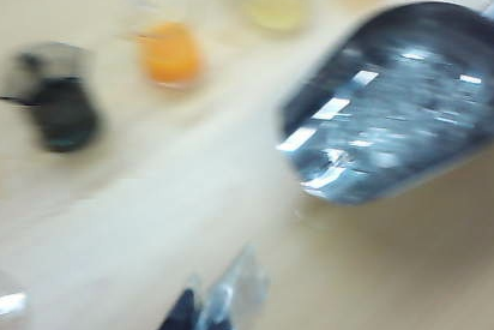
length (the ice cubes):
12.9cm
